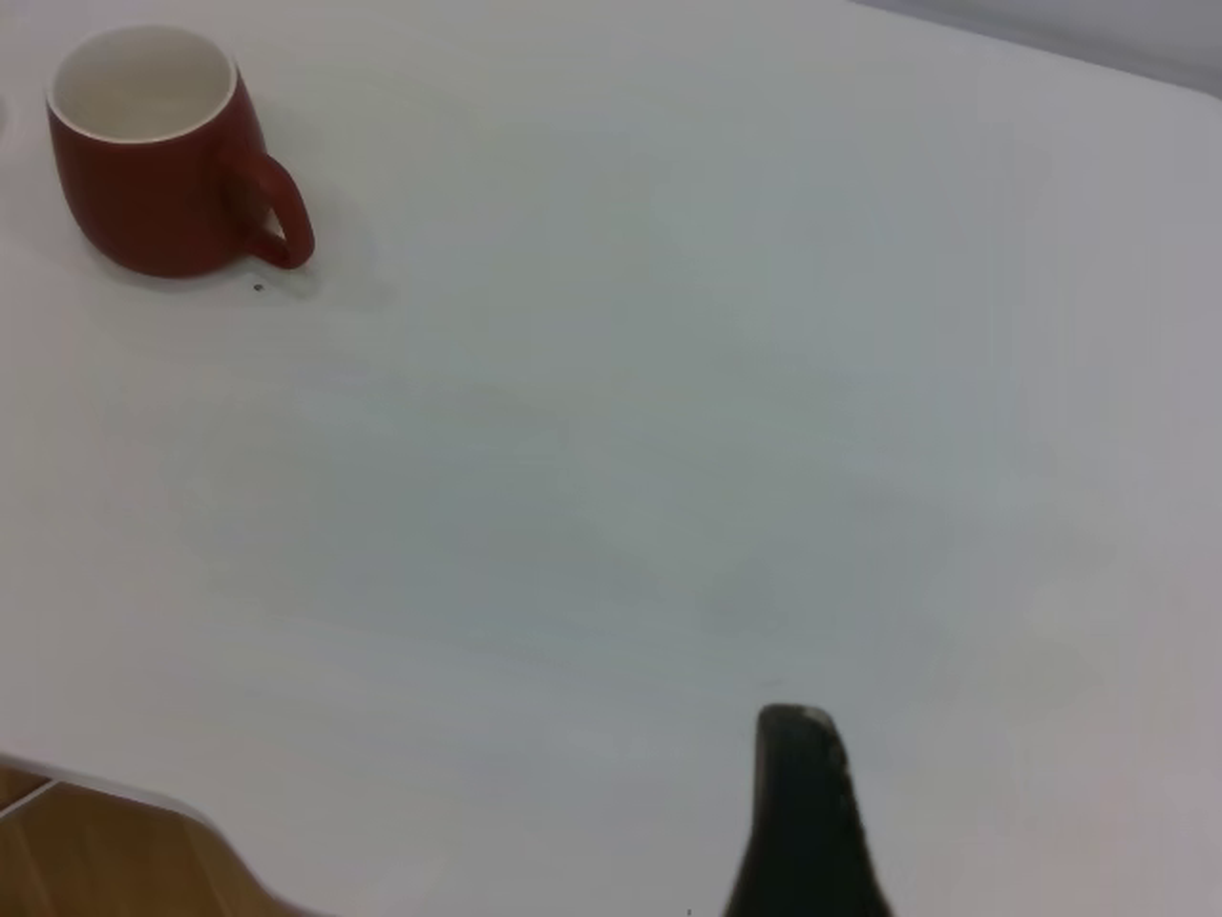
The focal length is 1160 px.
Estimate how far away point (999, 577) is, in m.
0.525
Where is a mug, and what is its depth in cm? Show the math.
Position in the image: (165, 165)
Edges: (71, 213), (258, 121)
Apparent size = √((258 - 71)² + (213 - 121)²) = 208 px
Physical size ≈ 9.5 cm
Distance from the camera = focal length × physical size / apparent size = 1160 × 9.5 / 208 = 53.0 cm
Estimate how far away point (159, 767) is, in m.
0.450
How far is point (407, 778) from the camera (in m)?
0.457
